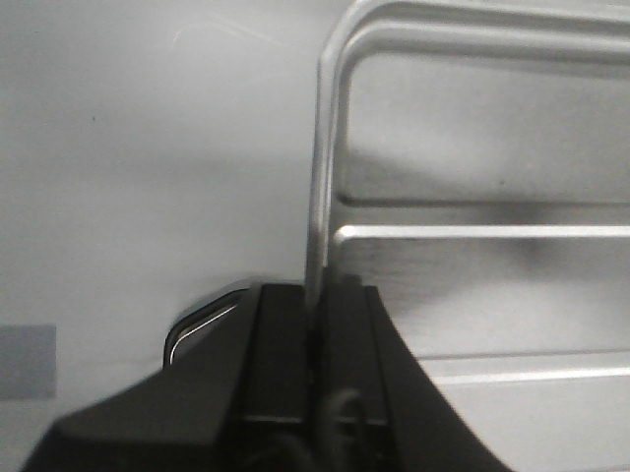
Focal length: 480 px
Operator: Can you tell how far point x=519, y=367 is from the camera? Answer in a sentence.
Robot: The camera is separated from point x=519, y=367 by 16.9 cm.
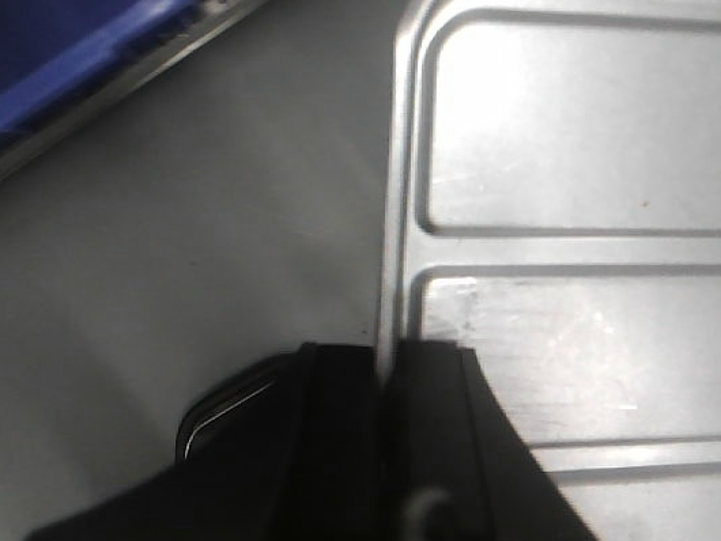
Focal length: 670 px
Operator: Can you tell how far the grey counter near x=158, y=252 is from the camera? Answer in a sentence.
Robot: The camera is separated from the grey counter near x=158, y=252 by 95.4 cm.
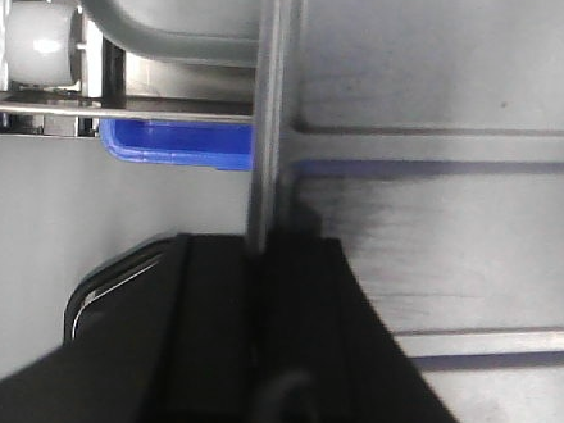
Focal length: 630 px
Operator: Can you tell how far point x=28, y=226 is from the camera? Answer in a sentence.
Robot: The camera is separated from point x=28, y=226 by 94.5 cm.
